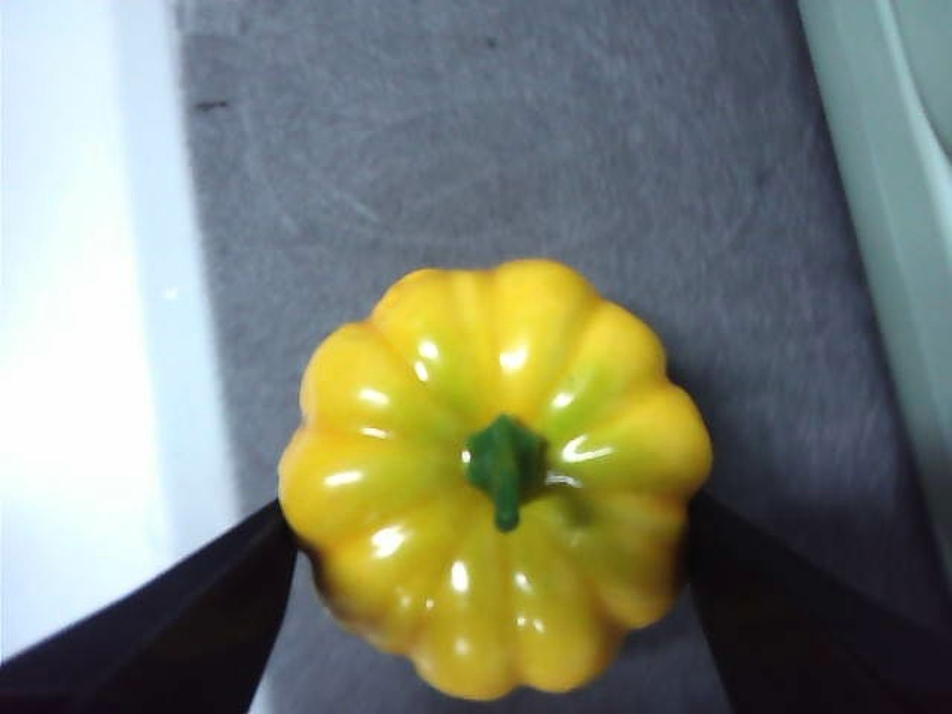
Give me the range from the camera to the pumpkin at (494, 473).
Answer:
about 0.095 metres
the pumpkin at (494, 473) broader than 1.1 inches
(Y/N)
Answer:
Y
